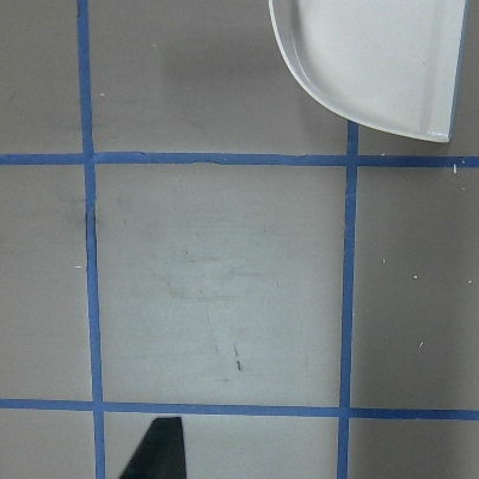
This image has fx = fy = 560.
**Question:** If the gripper moves 63 cm in the direction it points, is it still short of the dustpan @ (378, 62), or not?
[1] No
[2] Yes
**Answer:** 1

**Question:** I need to point straight at the dustpan @ (378, 62). How much left/right, how much up/down?
[1] 3.8 cm right, then 16.0 cm up
[2] 3.8 cm left, then 16.0 cm down
[3] 3.8 cm left, then 16.0 cm up
[4] 3.8 cm right, then 16.0 cm down
**Answer:** 1

